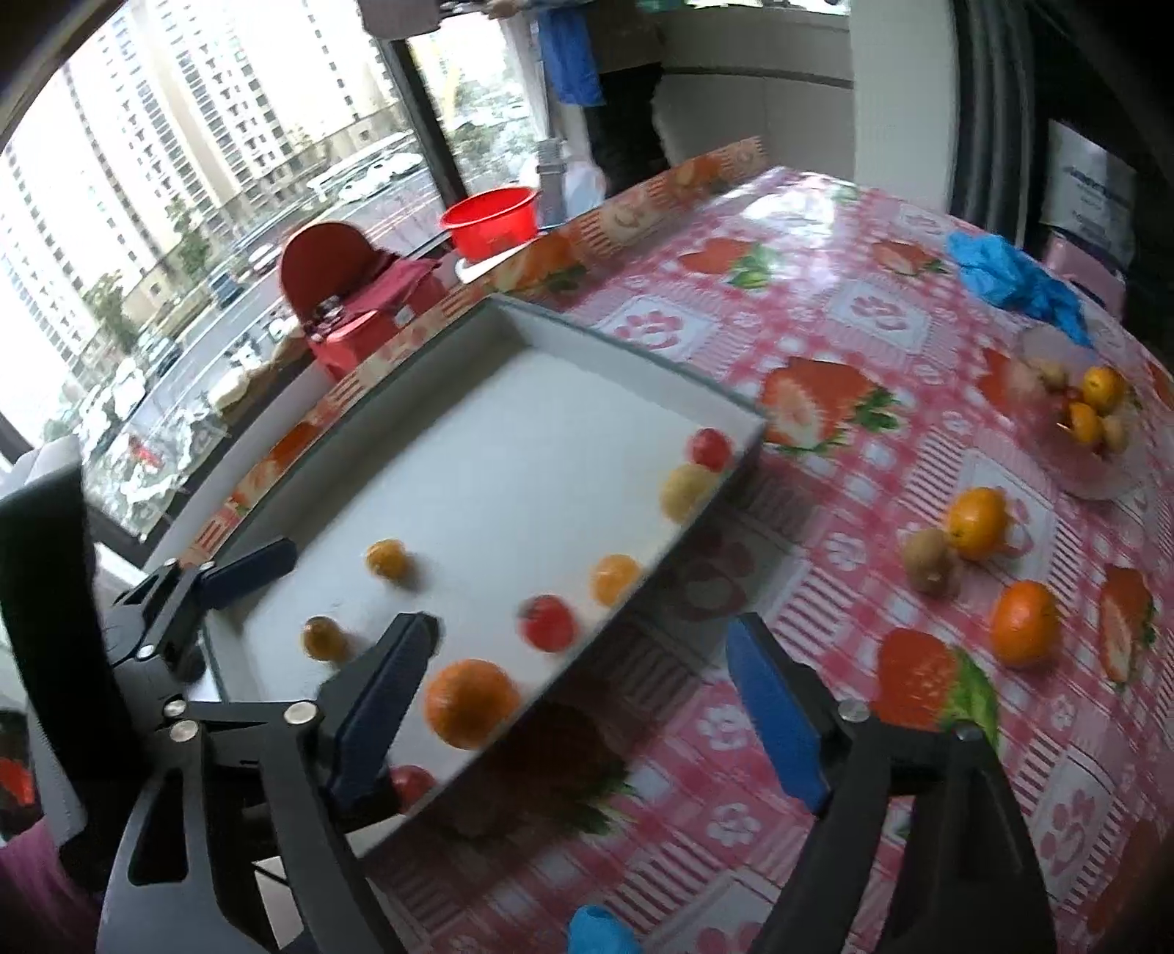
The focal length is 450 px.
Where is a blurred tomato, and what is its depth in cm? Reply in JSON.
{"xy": [546, 623], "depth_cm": 17.1}
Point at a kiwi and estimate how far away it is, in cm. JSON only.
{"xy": [930, 558], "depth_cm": 14.3}
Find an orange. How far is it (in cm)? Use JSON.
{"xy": [471, 703], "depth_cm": 14.7}
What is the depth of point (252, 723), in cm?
6.8
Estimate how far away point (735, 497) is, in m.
0.203
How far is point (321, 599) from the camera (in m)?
0.220
